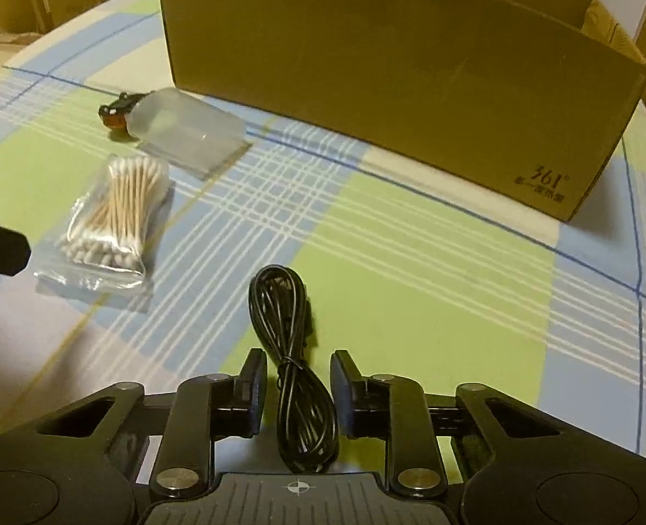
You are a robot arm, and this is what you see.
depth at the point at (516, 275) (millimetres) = 226
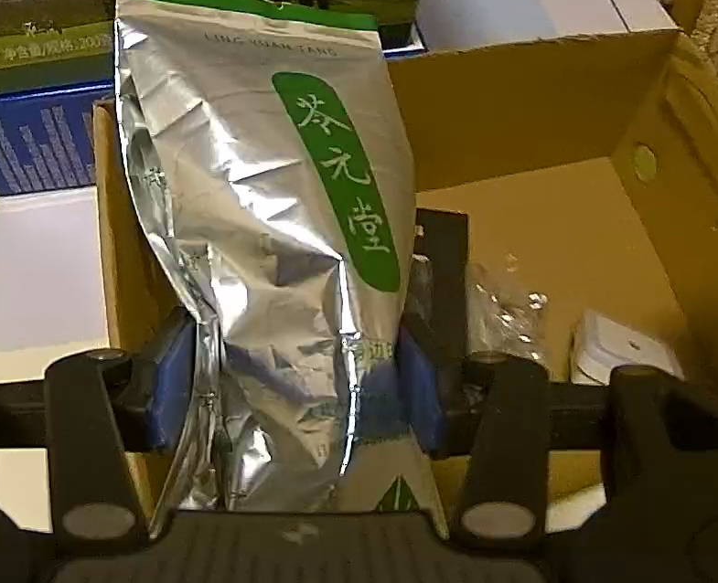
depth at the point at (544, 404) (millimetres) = 94
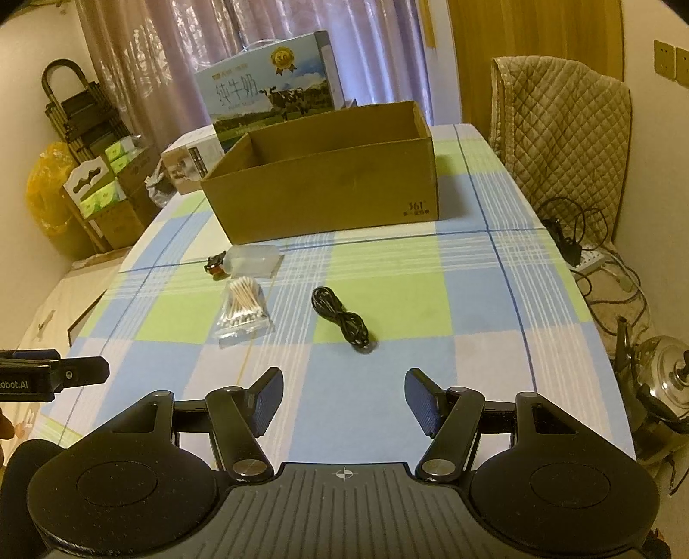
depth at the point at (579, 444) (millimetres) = 55
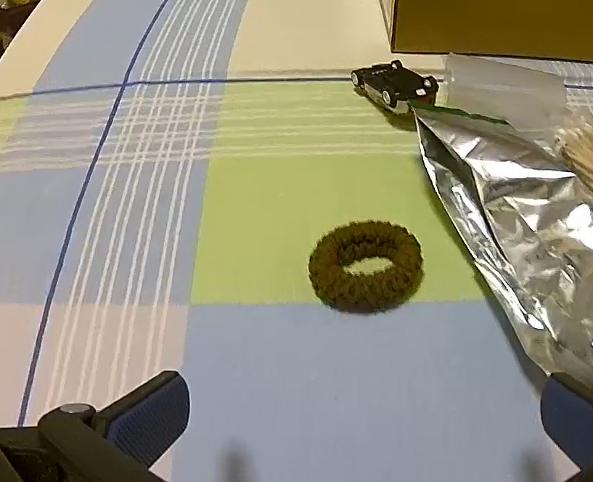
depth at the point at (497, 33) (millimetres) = 336
